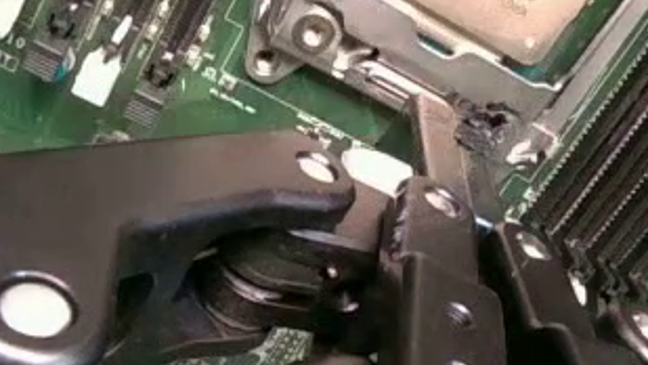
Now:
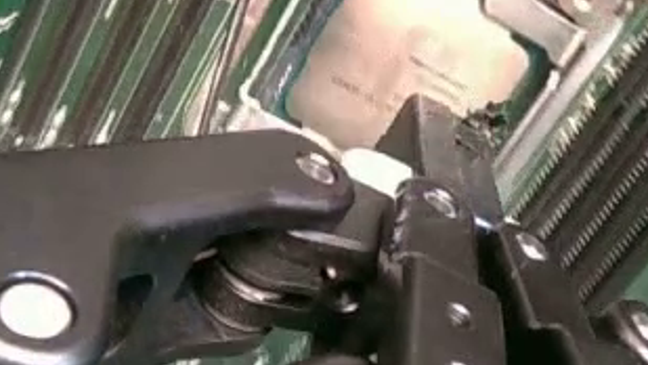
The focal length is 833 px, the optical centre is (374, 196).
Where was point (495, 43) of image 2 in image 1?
out of view
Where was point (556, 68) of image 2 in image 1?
out of view
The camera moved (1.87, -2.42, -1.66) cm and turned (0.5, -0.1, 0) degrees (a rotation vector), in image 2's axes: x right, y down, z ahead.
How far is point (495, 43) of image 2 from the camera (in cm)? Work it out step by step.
In image 1: out of view, so can't triangulate
Depth ≈ 17.8 cm
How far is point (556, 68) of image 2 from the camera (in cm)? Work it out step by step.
In image 1: out of view, so can't triangulate
Depth ≈ 18.5 cm
